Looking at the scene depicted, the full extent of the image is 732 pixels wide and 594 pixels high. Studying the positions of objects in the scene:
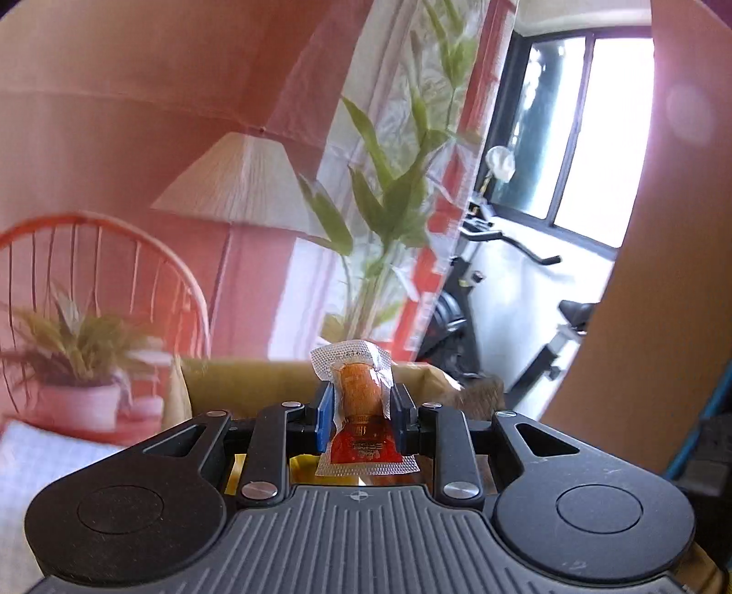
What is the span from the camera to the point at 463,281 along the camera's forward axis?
1.387 metres

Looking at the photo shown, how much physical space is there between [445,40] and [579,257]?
1.016m

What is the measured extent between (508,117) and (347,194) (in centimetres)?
174.8

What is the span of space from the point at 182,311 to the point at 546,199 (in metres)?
1.699

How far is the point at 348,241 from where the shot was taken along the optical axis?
0.566 meters

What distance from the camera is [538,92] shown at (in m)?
1.511

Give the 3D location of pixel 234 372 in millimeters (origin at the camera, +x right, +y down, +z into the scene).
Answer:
(-117, 60, 304)

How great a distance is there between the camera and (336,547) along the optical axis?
46 millimetres

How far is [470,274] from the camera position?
138.5 cm

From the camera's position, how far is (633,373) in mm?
461

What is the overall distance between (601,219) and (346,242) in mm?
1296

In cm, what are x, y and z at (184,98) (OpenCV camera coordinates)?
(-21.0, -25.4, 31.3)

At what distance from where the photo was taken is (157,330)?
42.4cm

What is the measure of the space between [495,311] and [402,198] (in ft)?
3.730

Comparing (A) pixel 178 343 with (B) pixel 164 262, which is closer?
(B) pixel 164 262

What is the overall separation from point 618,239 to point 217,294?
1473 mm

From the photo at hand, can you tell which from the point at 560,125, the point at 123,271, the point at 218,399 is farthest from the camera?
the point at 560,125

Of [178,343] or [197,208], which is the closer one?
[197,208]

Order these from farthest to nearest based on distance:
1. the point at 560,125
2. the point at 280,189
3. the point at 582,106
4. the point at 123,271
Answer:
the point at 560,125, the point at 582,106, the point at 280,189, the point at 123,271

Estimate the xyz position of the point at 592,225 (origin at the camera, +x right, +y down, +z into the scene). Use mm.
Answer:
(1049, -380, 1243)

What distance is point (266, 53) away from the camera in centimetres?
34.1

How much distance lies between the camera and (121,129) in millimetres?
283
